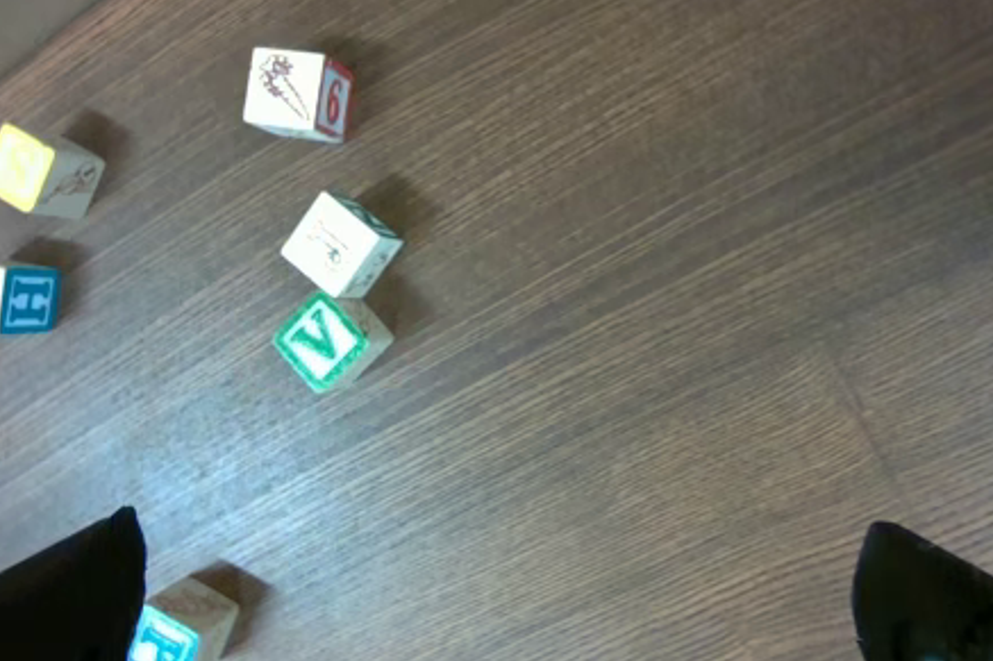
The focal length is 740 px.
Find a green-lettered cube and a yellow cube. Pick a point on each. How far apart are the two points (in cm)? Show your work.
Green-lettered cube: pixel (332, 337), depth ≈ 27.9 cm
Yellow cube: pixel (44, 173), depth ≈ 30.4 cm
Offset in the image plane ≈ 14.3 cm
Depth offset = 30.4 − 27.9 = 2.5 cm
Total distance = √(offset in the image plane² + depth offset²) = √(14.3² + 2.5²) = 14.5 cm
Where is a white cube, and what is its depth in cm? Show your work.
Location: (341, 246)
Edge pixels: (304, 219), (378, 275)
Apparent size = √((378 − 304)² + (275 − 219)²) = 93 px
Real size ≈ 3.6 cm
Depth = focal length × real size ÷ apparent size = 740 × 3.6 ÷ 93 = 28.6 cm
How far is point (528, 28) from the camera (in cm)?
29.5
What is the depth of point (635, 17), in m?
0.287
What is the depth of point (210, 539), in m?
0.324
